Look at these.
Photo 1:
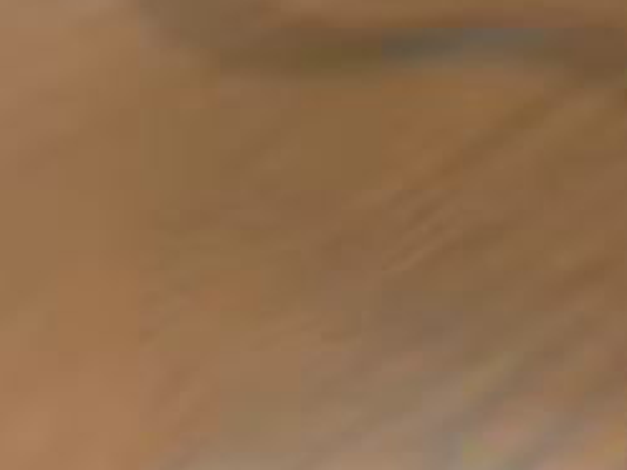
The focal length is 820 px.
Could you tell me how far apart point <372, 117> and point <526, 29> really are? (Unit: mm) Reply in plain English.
They're about 62 millimeters apart.
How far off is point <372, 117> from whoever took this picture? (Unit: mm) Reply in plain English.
It's 299 millimeters away.
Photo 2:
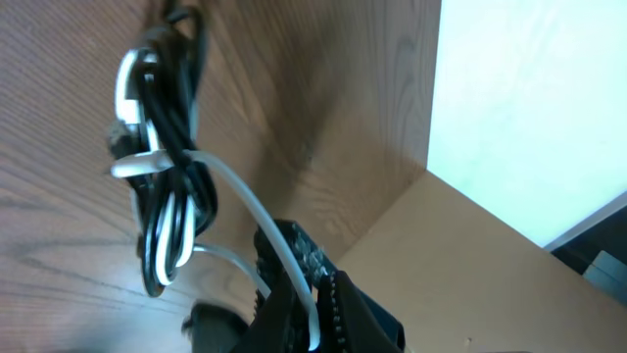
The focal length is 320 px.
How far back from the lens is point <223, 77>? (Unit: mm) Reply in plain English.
Approximately 306 millimeters.
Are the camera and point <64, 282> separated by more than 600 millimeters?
Nope.
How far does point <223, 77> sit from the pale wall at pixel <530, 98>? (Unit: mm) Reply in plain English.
It comes to 470 millimeters.
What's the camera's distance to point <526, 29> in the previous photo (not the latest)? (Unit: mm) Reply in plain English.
It's about 281 millimeters away.
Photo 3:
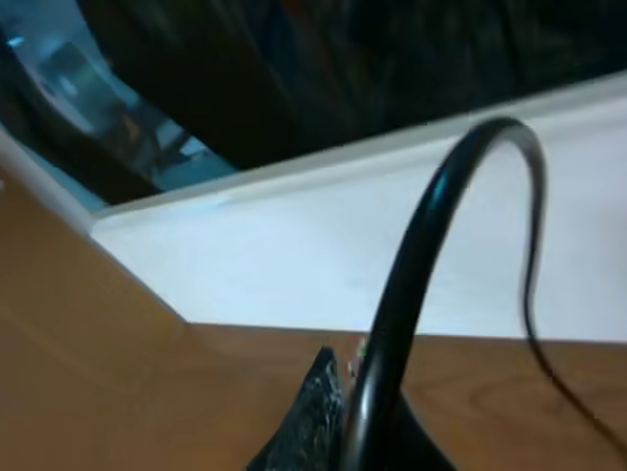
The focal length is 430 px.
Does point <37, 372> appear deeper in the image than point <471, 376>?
Yep.
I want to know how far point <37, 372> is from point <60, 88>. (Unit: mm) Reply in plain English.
Roughly 577 millimeters in a straight line.
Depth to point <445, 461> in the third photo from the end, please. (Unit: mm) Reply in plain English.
290 millimeters or so.
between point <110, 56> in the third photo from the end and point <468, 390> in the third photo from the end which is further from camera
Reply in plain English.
Farther: point <110, 56> in the third photo from the end
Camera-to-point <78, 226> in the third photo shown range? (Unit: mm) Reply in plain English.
It's roughly 989 millimeters from the lens.
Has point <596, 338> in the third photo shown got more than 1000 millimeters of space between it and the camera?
Nope.
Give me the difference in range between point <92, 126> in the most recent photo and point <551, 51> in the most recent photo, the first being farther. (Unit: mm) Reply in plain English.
It's 400 millimeters farther away.
